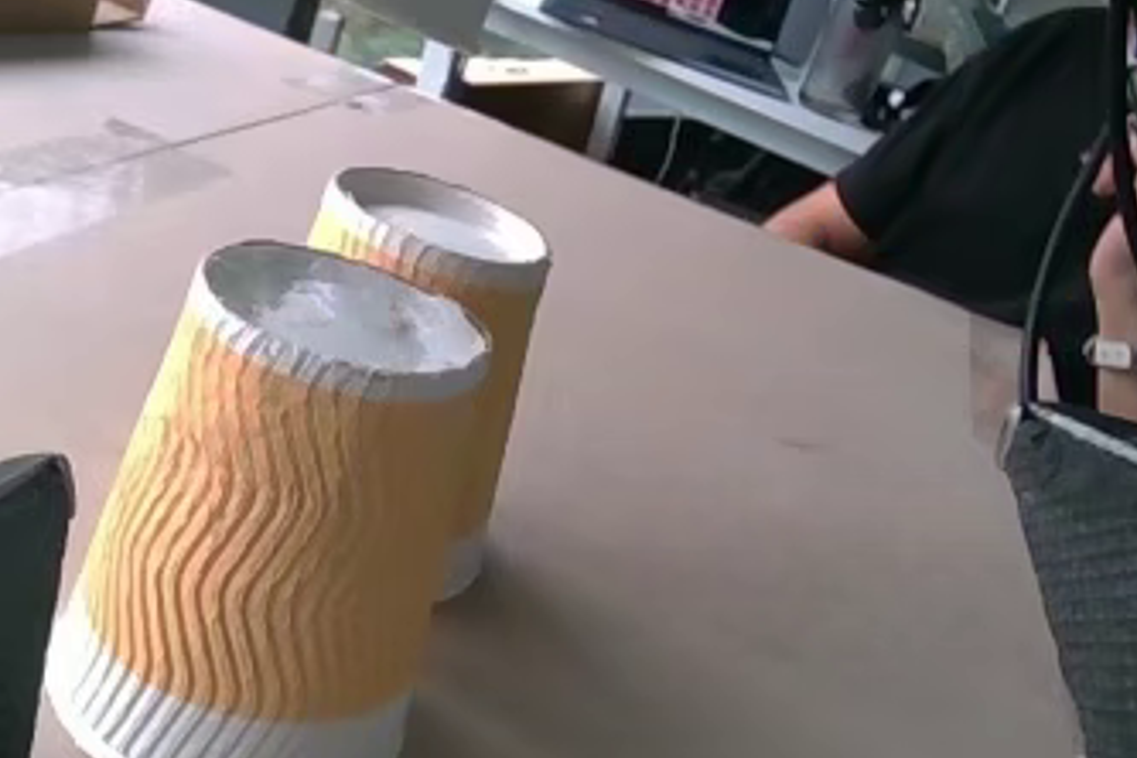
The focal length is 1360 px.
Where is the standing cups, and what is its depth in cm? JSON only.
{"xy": [281, 530], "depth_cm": 22.3}
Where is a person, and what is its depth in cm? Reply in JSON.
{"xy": [964, 169], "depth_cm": 102.1}
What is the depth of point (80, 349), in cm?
36.5
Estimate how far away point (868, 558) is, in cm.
40.7
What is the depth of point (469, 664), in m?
0.30
